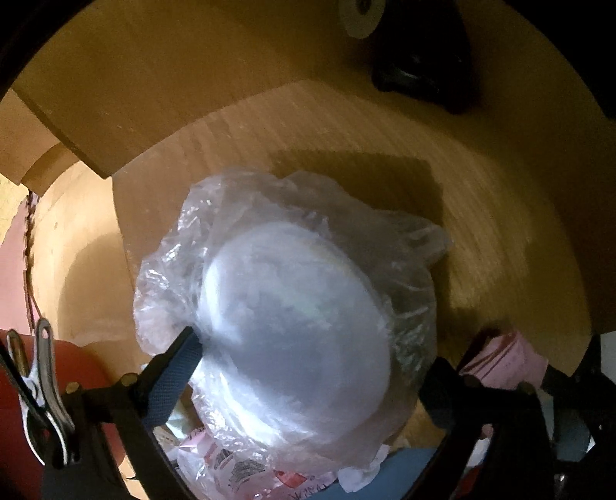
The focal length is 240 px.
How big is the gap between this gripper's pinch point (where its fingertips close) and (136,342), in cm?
21.1

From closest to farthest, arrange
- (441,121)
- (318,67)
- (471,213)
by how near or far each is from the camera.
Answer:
(471,213)
(441,121)
(318,67)

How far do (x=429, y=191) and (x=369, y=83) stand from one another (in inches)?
4.17

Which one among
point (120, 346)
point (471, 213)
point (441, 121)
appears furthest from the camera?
point (120, 346)

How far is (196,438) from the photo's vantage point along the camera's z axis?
0.418 ft

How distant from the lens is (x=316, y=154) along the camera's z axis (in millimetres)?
120

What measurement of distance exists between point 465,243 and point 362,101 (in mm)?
114

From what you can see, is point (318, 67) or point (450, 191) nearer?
point (450, 191)

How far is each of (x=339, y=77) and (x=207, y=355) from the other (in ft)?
0.68

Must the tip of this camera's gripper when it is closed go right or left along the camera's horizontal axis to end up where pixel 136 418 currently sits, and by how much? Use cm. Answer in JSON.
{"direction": "left", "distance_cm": 4.7}

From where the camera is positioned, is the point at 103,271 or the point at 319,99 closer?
the point at 319,99

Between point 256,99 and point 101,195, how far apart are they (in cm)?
32.8

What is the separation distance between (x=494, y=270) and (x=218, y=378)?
151mm

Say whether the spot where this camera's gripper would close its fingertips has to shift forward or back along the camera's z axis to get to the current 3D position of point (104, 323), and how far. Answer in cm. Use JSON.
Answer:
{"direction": "forward", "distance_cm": 9.1}

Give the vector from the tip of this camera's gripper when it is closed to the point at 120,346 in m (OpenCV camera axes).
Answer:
(-0.214, 0.067, 0.082)

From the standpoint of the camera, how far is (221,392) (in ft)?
0.30

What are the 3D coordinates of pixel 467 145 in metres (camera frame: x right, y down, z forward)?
(0.119, -0.082, 0.120)

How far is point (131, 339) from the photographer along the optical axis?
0.21m

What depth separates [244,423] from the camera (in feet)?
0.28

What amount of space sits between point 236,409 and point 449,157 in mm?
183

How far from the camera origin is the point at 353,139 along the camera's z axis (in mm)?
122

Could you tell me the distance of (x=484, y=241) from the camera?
0.10 metres

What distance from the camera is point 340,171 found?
0.380 feet

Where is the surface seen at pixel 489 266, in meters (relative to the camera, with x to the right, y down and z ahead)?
(0.104, 0.002, 0.097)

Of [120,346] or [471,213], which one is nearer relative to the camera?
[471,213]

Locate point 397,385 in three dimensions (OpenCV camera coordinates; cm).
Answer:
(3.9, 4.8, 7.8)

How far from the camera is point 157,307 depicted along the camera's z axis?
0.10m
